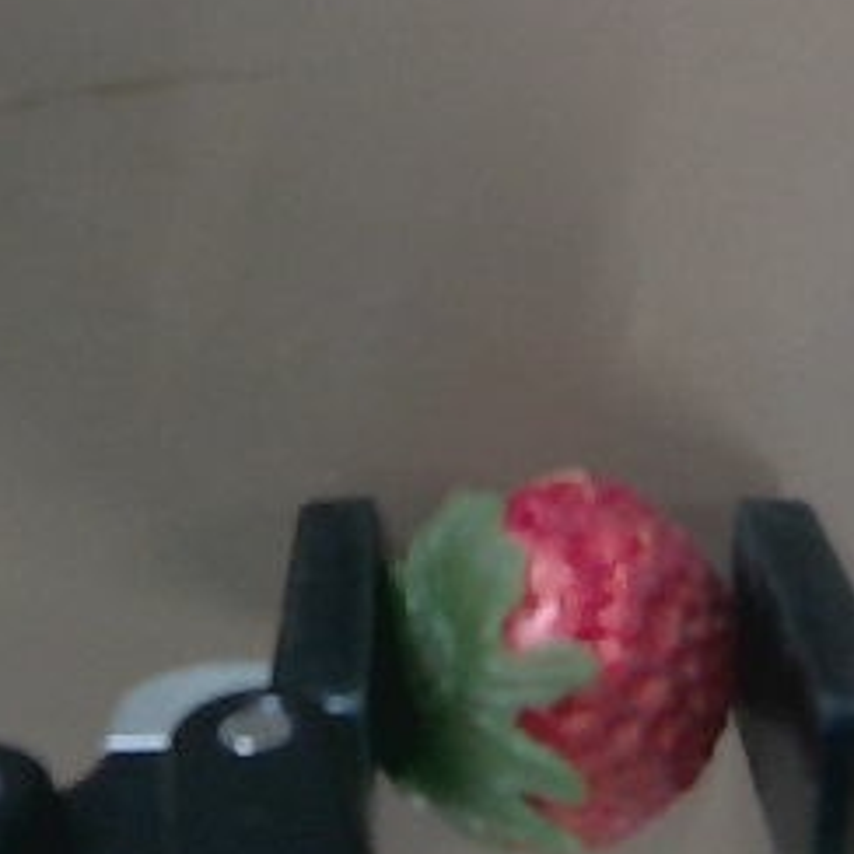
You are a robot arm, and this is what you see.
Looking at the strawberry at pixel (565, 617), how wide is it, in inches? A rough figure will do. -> About 1 in.
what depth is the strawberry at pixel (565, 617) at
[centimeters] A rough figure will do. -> About 14 cm.
